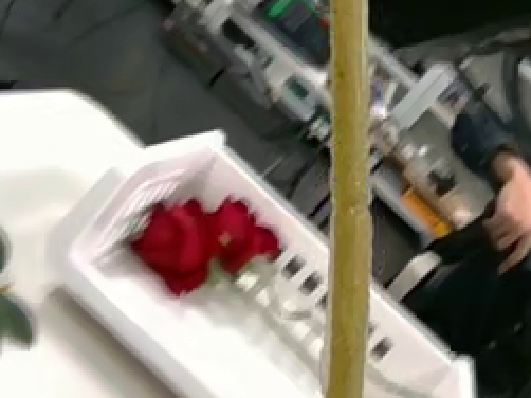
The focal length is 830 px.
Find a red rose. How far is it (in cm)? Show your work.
Location: (180, 248)
Endpoints: (152, 214), (208, 269)
Apparent span = √((208 − 152)² + (269 − 214)²) = 78 px
True span ≈ 7.2 cm
Distance from the camera = focal length × true span ÷ apparent span = 830 × 7.2 ÷ 78 = 76.6 cm
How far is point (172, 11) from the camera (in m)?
5.607
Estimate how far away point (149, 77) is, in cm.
425.7
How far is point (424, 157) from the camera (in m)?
3.202
